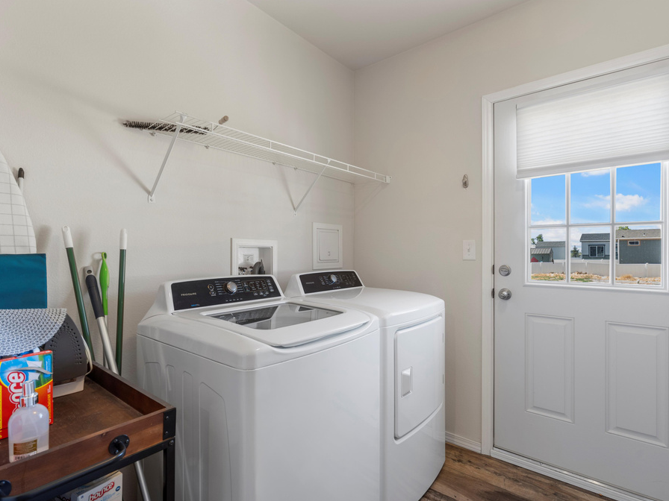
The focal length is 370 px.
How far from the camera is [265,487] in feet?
3.40

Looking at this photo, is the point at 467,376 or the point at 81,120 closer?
the point at 81,120

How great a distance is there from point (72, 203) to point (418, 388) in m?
1.61

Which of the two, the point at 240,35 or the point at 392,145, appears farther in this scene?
the point at 392,145

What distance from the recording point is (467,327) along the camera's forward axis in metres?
2.17

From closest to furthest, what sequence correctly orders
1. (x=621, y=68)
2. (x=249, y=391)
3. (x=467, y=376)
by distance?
1. (x=249, y=391)
2. (x=621, y=68)
3. (x=467, y=376)

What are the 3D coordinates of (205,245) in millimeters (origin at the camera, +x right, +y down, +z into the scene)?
(-628, -24, 1800)

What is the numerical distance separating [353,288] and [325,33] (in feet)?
5.18

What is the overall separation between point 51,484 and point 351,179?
2.30 m

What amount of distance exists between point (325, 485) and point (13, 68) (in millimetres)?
1752

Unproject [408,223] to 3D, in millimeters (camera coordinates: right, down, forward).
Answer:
(496, -181, 2435)

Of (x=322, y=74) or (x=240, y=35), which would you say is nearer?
(x=240, y=35)

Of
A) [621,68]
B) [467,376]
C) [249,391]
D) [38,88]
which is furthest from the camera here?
[467,376]

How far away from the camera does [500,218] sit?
2.08m

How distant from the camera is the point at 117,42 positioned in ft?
4.92

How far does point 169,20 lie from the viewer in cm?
166

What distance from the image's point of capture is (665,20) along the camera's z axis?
1608mm

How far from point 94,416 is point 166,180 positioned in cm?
104

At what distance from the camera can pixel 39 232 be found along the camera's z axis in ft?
4.25

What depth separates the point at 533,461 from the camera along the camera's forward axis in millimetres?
1964

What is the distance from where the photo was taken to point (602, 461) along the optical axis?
5.83 feet

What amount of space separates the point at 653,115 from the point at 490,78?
80cm

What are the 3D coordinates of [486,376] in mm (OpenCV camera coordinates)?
(877, 725, 2107)
